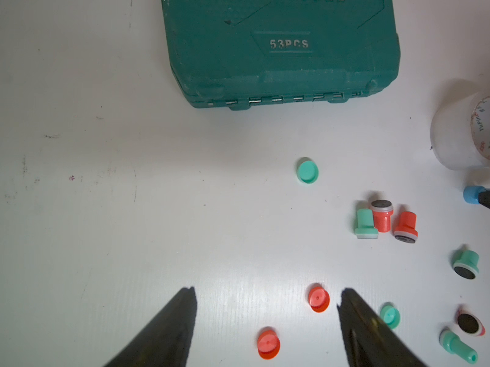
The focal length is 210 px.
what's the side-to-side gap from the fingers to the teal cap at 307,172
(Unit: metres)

0.049 to the right

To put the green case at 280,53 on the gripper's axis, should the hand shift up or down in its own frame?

up

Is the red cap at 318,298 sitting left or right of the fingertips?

right

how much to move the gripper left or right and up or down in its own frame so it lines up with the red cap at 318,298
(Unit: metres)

0.062 to the right / 0.146 down

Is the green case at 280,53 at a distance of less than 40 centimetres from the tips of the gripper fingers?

yes

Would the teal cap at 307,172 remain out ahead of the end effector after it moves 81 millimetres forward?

yes

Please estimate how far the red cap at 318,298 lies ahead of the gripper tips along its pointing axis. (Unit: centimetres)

10.5

